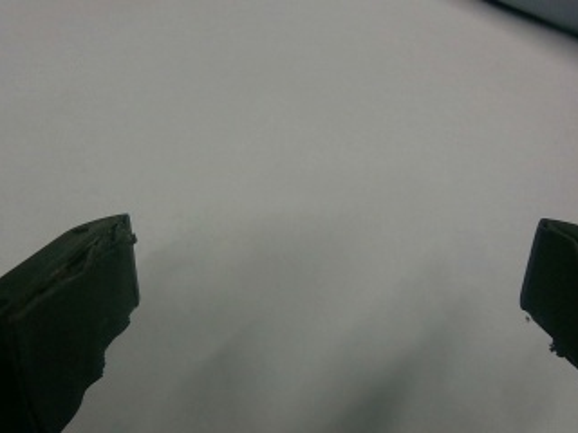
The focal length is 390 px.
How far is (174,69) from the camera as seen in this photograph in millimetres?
199

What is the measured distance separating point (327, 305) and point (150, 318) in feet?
0.190

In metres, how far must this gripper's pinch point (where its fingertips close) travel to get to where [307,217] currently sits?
0.040

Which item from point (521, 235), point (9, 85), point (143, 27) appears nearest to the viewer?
point (521, 235)

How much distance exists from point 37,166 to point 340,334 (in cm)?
13.6

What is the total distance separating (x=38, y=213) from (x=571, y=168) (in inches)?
8.84

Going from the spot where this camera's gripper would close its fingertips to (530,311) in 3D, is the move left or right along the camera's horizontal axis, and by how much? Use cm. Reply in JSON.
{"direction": "right", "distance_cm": 4.2}

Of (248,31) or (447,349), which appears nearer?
(447,349)

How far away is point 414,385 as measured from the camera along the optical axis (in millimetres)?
120

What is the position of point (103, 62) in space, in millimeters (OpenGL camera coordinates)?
(-94, 79, -199)

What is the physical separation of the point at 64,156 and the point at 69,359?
4.75 inches

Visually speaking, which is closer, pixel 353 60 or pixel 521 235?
pixel 521 235

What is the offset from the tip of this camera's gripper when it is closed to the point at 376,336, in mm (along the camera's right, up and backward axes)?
(17, -33, -15)

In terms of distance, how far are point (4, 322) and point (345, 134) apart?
151mm

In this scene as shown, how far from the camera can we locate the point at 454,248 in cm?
14.9

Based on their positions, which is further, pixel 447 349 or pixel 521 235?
pixel 521 235

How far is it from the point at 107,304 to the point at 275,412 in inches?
2.41

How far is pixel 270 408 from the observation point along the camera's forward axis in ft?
0.371

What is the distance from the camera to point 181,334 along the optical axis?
0.123 metres

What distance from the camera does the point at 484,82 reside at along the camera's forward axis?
208mm

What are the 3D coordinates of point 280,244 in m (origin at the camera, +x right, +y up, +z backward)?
(-0.003, -0.010, -0.145)

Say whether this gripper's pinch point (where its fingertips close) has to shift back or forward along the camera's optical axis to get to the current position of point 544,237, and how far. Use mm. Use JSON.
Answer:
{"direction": "back", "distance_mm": 31}

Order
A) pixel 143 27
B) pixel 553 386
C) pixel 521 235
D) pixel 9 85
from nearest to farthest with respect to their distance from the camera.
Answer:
pixel 553 386 → pixel 521 235 → pixel 9 85 → pixel 143 27

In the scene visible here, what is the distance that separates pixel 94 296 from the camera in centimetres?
7.4

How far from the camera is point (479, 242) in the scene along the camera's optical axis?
0.151 meters

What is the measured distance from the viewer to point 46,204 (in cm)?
14.8

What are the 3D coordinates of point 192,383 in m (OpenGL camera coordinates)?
(-0.029, -0.049, -0.115)
